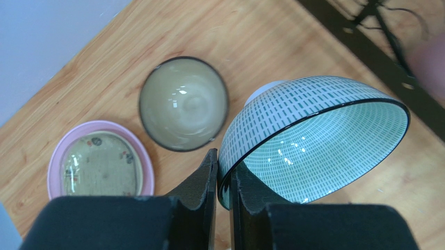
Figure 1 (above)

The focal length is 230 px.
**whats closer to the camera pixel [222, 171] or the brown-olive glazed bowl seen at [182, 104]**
Pixel [222, 171].

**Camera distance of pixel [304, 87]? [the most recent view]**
10.6cm.

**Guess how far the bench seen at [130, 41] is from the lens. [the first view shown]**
39.6cm.

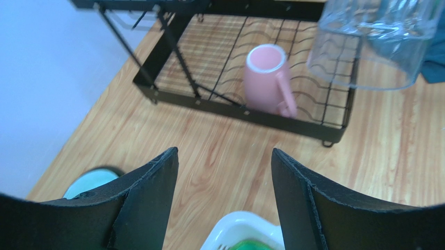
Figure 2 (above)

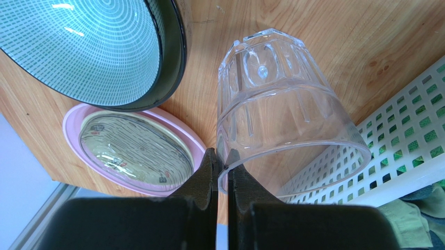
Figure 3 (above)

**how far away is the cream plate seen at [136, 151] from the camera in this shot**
31.1cm.

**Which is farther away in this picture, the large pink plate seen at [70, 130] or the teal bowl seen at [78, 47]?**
The large pink plate.

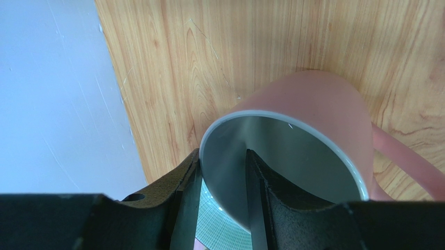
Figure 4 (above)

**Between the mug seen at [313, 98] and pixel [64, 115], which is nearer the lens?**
The mug seen at [313, 98].

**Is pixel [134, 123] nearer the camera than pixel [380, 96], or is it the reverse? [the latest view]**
Pixel [380, 96].

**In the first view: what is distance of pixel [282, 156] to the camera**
17.3cm.

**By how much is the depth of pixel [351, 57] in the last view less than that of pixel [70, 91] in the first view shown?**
26.4cm.

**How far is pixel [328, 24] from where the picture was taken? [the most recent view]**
15.1cm.

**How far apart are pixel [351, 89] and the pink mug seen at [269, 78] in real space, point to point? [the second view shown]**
15.9cm.

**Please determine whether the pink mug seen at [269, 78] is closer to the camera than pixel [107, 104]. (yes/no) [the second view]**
Yes.

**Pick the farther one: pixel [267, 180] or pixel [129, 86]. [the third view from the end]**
Pixel [129, 86].

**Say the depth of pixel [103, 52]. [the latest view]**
29.8cm.

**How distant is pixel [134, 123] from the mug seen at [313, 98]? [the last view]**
30.6cm.

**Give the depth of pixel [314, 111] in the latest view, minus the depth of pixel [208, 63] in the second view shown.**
-44.0cm.

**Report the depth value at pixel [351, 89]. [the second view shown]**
38.3cm.

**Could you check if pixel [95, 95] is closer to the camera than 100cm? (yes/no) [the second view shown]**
Yes.

